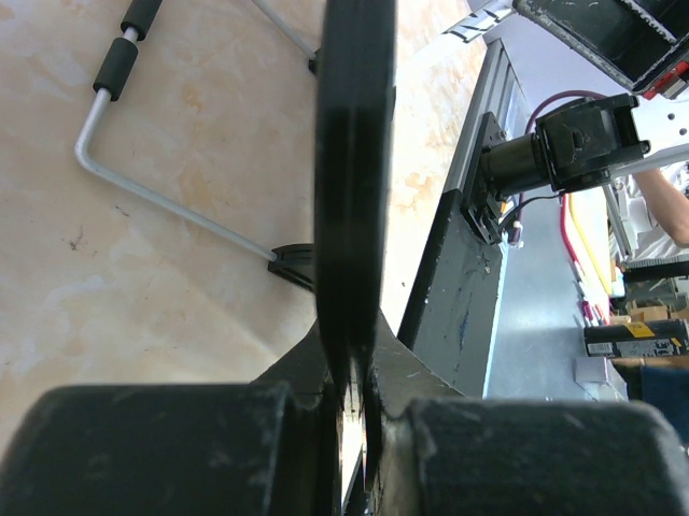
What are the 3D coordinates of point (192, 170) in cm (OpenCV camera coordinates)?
(-7.7, -4.3, 20.3)

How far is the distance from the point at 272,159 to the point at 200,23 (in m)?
0.080

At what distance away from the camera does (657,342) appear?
0.650 metres

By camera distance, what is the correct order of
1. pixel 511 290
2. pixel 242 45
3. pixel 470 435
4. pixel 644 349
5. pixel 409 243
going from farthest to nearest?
1. pixel 644 349
2. pixel 511 290
3. pixel 409 243
4. pixel 242 45
5. pixel 470 435

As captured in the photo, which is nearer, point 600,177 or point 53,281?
point 53,281

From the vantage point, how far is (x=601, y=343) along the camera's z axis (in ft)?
2.293

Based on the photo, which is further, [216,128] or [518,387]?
[518,387]

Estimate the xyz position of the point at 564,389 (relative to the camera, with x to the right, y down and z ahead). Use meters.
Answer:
(0.313, 0.191, 0.609)

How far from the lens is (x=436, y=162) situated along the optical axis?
1.379 feet

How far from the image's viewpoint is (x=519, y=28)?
66.1cm

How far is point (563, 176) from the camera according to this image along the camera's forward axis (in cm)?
42.5

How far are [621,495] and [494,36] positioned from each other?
779mm

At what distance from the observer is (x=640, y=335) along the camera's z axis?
2.181ft

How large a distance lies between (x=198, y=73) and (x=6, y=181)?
107 mm

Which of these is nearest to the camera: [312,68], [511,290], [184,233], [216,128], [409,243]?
[184,233]

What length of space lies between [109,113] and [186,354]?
0.109m

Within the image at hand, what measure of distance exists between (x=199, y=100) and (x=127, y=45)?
0.039 m

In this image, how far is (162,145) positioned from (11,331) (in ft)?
0.321

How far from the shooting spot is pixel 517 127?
0.671m

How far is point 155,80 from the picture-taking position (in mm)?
196

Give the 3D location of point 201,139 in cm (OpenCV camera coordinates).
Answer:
(-7.5, -6.0, 21.1)

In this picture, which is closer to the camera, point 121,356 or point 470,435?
point 470,435

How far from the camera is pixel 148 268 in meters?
0.179
